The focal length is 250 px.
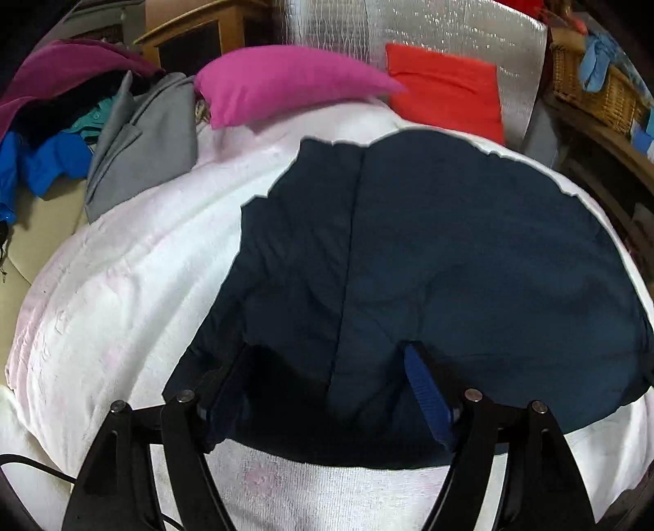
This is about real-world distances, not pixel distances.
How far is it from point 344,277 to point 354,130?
1.372 feet

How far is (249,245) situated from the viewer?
162 mm

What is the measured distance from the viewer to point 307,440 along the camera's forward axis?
0.094 meters

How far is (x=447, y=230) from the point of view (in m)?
0.144

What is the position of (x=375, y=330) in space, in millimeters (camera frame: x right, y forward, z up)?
(23, 113, -23)

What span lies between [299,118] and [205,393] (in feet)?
1.650

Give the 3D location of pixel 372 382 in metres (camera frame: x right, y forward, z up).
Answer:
(0.020, 0.103, -0.044)

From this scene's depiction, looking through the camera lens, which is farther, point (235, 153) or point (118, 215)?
point (235, 153)

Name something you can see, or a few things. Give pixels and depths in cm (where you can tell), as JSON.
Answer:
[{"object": "silver foil mat", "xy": [449, 27]}, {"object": "red cushion", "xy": [449, 85], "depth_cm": 52.6}, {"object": "folded dark navy garment", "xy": [428, 261], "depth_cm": 12.8}, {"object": "pink pillow", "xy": [285, 81], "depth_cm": 31.5}, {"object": "wicker basket", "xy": [616, 99]}]

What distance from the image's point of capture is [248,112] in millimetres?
328

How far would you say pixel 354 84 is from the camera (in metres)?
0.368

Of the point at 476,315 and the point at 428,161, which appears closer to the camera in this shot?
the point at 476,315

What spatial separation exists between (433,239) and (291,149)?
39.9cm

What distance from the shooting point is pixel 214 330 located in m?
0.124

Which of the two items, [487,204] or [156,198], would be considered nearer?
[487,204]

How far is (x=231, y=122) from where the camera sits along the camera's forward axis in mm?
321

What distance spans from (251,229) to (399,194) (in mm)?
112

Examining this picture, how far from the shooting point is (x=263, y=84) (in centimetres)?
30.6
